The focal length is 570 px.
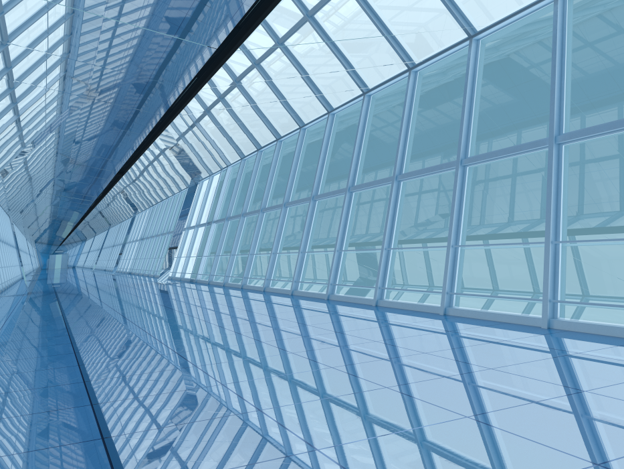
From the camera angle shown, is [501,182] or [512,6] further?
[501,182]

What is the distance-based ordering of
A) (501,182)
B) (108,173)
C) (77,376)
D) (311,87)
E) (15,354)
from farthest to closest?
(501,182)
(108,173)
(311,87)
(15,354)
(77,376)

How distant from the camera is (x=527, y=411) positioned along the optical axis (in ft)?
13.1

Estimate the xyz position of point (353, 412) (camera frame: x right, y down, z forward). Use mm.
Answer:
(274, 1101, 4229)

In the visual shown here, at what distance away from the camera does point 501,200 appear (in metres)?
47.4

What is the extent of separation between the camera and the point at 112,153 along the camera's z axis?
15.1 metres

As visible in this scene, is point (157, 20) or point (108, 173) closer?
point (157, 20)

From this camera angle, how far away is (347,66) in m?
9.75

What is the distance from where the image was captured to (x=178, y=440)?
12.7ft

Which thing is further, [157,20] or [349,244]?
[349,244]

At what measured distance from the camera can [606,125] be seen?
6760mm

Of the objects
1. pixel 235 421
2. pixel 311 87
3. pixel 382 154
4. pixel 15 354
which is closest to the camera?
pixel 235 421

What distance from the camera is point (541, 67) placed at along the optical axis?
167 ft

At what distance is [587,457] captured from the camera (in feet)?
10.4

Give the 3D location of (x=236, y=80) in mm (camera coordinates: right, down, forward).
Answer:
(-1228, -2397, 8866)

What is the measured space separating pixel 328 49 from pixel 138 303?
28.8 ft

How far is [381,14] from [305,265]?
27.7 m

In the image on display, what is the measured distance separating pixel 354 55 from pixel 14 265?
17.3 meters

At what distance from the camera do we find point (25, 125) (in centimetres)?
1304

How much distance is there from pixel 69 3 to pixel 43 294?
1698 cm

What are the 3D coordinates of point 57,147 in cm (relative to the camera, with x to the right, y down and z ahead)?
(-677, -225, 1522)

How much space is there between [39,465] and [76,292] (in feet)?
62.3

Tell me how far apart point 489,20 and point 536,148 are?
2337 mm
